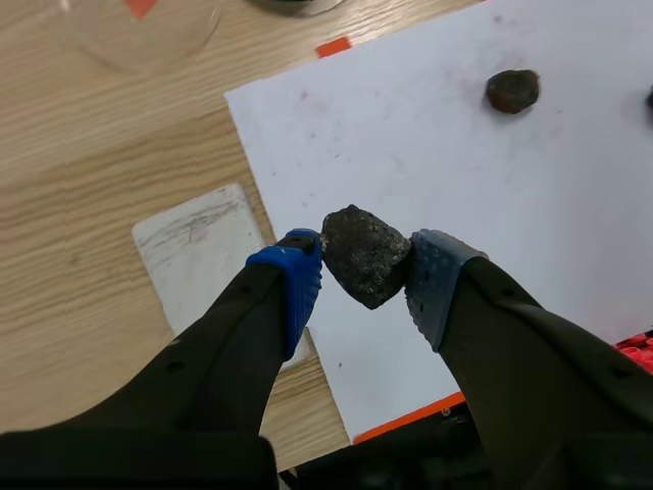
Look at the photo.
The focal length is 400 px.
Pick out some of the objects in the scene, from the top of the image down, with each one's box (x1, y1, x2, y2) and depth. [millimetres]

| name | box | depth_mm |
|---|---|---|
| white paper sheet | [227, 0, 653, 439] | 227 |
| clear glass dish | [57, 0, 220, 71] | 224 |
| red plastic object | [316, 37, 352, 58] | 227 |

